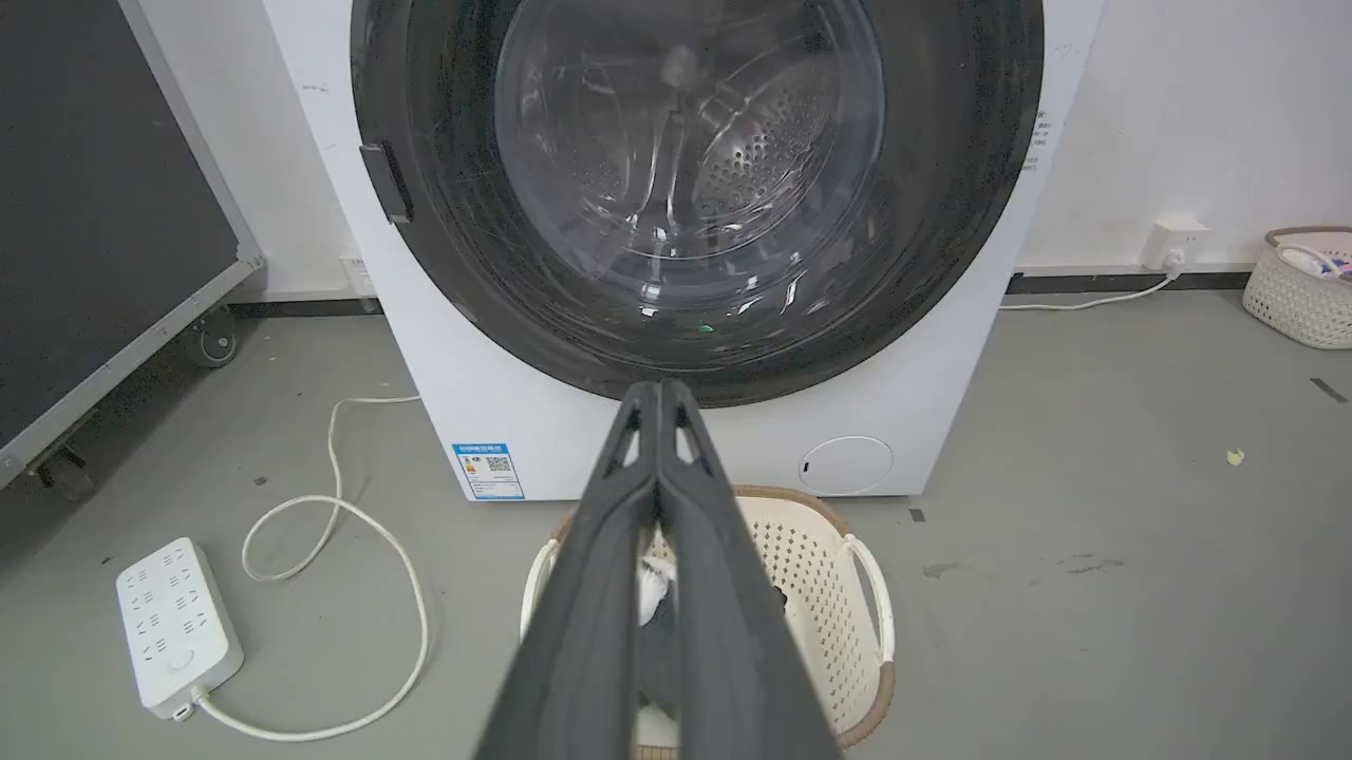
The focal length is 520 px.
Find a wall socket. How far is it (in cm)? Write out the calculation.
Location: (1176, 241)
Edges: (1161, 270), (1188, 216)
Size in pixels = √((1188 - 1161)² + (270 - 216)²) = 60 px
Actual size ≈ 11.3 cm
Depth = focal length · actual size / size in pixels = 520 · 11.3 / 60 = 97.9 cm
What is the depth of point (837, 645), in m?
0.483
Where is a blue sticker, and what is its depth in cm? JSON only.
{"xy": [486, 460], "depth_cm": 64.6}
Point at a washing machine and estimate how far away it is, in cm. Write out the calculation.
Location: (697, 191)
Edges: (359, 250), (1019, 250)
Size in pixels = 1019 - 359 = 660 px
Actual size ≈ 59.9 cm
Depth = focal length · actual size / size in pixels = 520 · 59.9 / 660 = 47.2 cm
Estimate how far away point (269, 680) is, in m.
0.558
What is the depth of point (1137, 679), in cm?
50.8
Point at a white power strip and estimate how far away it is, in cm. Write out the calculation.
Location: (185, 650)
Edges: (128, 650), (224, 611)
Size in pixels = √((224 - 128)² + (650 - 611)²) = 104 px
Actual size ≈ 11.0 cm
Depth = focal length · actual size / size in pixels = 520 · 11.0 / 104 = 55.0 cm
